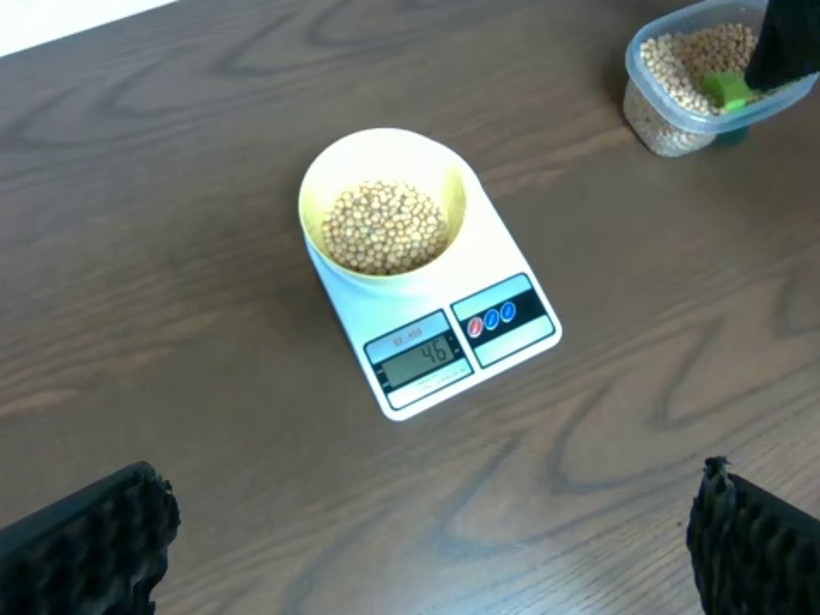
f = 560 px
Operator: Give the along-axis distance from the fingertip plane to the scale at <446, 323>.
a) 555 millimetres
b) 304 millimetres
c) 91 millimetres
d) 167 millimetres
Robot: b
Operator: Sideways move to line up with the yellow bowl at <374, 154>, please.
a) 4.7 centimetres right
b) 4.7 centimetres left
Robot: b
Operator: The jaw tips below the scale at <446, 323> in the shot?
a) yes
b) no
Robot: a
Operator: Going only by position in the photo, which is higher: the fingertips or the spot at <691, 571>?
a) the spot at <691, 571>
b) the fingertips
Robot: b
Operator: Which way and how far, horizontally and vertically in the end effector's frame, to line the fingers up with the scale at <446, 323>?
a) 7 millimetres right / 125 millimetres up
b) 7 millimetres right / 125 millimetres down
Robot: b
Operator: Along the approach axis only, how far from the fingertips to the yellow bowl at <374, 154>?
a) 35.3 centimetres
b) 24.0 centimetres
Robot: a
